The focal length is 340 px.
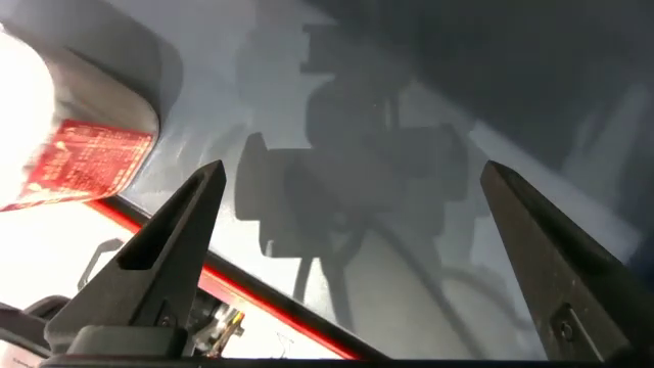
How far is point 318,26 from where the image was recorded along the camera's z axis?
0.169m

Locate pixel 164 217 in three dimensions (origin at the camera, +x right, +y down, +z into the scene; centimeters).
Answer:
(-4.5, 1.0, 9.2)

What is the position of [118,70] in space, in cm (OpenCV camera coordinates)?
(-10.4, -5.7, 16.6)

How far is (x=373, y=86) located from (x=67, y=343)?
15.5cm

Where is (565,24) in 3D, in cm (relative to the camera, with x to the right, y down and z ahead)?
(13.0, -8.6, 17.7)

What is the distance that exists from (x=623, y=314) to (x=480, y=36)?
0.506ft

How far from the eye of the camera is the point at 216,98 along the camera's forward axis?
16.8 centimetres

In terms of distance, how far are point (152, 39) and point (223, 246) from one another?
0.362ft

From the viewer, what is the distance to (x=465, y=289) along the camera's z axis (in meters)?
0.179

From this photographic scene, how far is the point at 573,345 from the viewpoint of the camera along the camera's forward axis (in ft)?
0.238

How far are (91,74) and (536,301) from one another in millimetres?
171

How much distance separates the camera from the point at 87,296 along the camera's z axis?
0.227 ft

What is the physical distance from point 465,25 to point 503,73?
1.28 inches

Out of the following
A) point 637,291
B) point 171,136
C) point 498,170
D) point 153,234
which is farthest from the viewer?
point 171,136

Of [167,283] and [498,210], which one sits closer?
[167,283]

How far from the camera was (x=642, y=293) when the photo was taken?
6.7 centimetres

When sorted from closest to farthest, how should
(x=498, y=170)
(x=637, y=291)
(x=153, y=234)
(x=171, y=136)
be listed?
(x=637, y=291), (x=153, y=234), (x=498, y=170), (x=171, y=136)

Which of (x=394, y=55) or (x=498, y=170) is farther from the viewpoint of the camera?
(x=394, y=55)

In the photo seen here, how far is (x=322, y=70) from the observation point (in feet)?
0.559

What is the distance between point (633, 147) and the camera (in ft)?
0.596

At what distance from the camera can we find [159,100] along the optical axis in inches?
6.58

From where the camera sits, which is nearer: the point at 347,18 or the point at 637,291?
the point at 637,291

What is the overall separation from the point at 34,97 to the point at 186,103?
7.6cm
